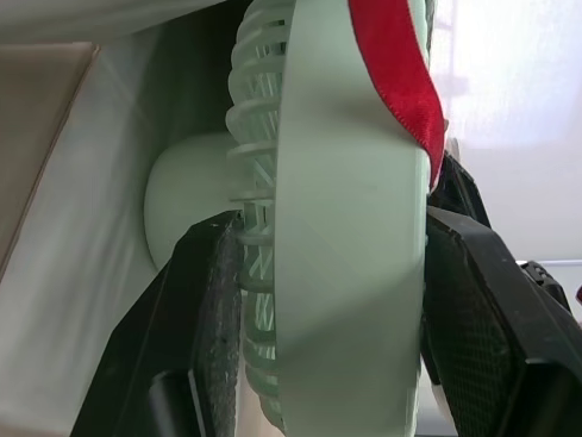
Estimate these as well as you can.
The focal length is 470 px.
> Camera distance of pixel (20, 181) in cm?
9.5 centimeters
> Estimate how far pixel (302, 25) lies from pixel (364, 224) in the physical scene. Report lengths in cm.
3.5 centimeters
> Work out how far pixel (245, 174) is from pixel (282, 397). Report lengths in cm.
4.1 centimeters
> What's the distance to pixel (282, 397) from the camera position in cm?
8.8 centimeters
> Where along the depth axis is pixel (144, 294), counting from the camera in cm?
7.0 centimeters
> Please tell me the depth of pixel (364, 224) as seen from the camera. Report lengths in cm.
7.7 centimeters
